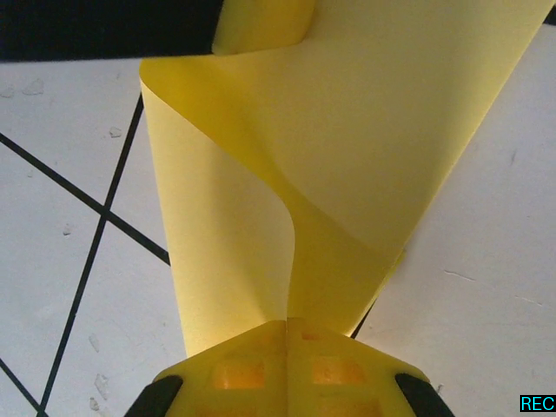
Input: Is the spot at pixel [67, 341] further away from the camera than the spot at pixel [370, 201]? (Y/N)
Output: Y
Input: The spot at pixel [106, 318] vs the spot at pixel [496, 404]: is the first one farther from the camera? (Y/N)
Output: Y
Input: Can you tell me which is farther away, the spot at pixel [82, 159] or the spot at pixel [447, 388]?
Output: the spot at pixel [82, 159]
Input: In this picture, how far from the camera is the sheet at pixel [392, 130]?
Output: approximately 8.4 cm
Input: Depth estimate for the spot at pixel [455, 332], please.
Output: approximately 8.2 cm
